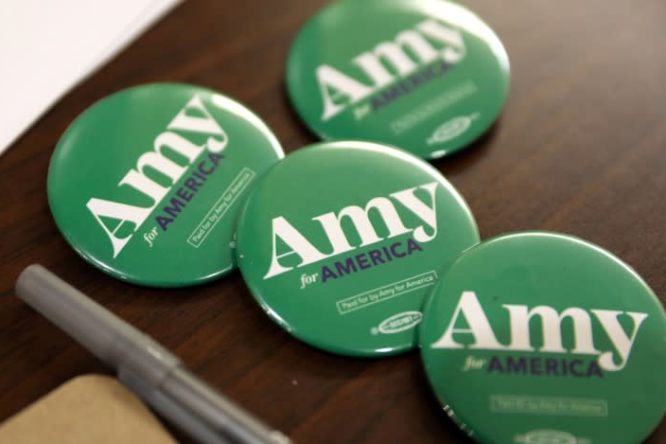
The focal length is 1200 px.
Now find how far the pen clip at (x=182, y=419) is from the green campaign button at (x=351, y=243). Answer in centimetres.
6.0 cm.

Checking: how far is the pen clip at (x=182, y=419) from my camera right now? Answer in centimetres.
26.5 cm.

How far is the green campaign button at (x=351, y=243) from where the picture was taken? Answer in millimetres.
289 mm.

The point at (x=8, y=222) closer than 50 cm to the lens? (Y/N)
Y.

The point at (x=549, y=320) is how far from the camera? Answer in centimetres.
27.6 cm.

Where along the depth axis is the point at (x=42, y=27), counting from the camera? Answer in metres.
0.336 m.

